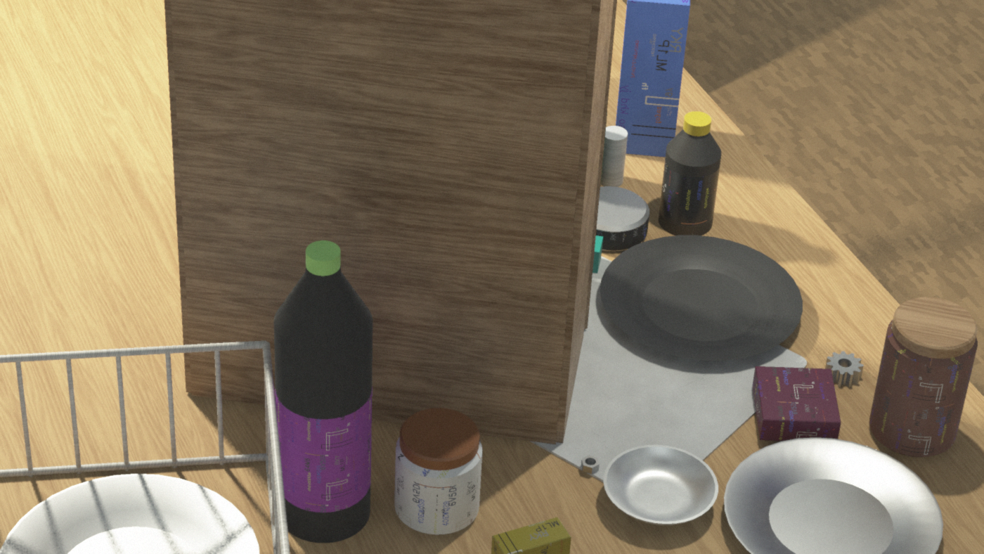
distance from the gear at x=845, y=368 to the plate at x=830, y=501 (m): 0.2
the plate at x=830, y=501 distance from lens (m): 2.1
